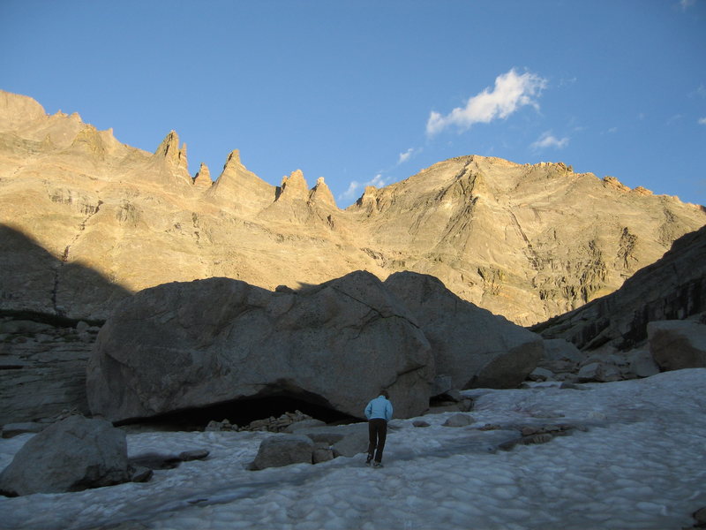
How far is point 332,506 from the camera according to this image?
286 inches

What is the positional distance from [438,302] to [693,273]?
2044 centimetres

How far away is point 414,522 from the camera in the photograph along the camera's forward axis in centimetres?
677

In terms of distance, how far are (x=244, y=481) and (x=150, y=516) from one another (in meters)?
1.89

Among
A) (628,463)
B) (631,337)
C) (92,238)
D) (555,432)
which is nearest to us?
(628,463)

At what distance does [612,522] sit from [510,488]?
1.74 metres

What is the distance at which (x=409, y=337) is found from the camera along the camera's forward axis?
15445mm

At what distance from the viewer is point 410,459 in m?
9.84

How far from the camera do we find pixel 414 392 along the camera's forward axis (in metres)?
15.1

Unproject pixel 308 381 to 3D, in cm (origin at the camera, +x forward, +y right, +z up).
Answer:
(1426, -128, -333)

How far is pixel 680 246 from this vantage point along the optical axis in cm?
3725

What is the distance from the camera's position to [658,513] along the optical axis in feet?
21.9

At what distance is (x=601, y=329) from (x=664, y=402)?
2407 cm

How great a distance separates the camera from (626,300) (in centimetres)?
3562

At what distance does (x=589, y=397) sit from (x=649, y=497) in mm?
8806

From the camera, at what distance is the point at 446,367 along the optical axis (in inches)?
743

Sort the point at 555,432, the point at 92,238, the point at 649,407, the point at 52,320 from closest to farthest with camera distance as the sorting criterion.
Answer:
1. the point at 555,432
2. the point at 649,407
3. the point at 52,320
4. the point at 92,238

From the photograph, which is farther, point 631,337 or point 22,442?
point 631,337

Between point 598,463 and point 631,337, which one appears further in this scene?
point 631,337

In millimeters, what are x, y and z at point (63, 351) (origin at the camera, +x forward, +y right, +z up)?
(24094, -14023, -4175)

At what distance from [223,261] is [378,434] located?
72920 millimetres

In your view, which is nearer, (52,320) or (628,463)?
(628,463)

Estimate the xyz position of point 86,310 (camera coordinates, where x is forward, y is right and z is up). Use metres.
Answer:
(59.84, -32.06, -5.48)
